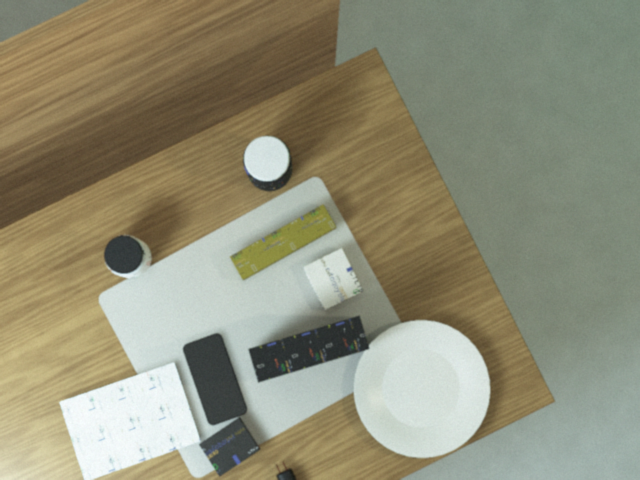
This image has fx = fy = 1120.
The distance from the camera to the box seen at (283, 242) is 2.03 metres.
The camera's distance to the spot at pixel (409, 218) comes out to 2.07 metres.
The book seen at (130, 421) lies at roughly 2.03 metres from the camera.
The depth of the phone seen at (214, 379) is 2.04 metres.
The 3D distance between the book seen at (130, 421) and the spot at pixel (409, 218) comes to 0.63 metres.
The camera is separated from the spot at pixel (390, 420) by 2.03 metres.
